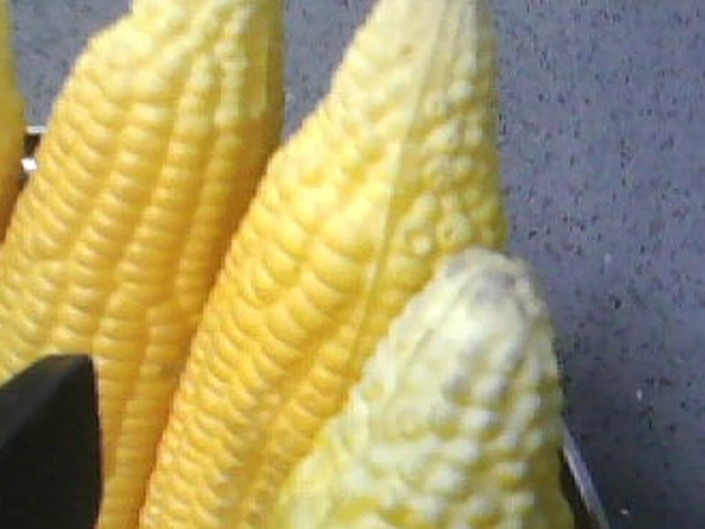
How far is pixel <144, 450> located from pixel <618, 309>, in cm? Straight line: 19.2 centimeters.
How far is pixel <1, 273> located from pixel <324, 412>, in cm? Straight line: 7.2 centimeters.
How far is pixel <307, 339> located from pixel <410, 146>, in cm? Straight line: 3.1 centimeters.
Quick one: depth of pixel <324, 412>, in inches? Looks like 6.1 inches.
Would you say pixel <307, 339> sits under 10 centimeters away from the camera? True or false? False
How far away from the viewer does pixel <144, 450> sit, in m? Maybe 0.196 meters.
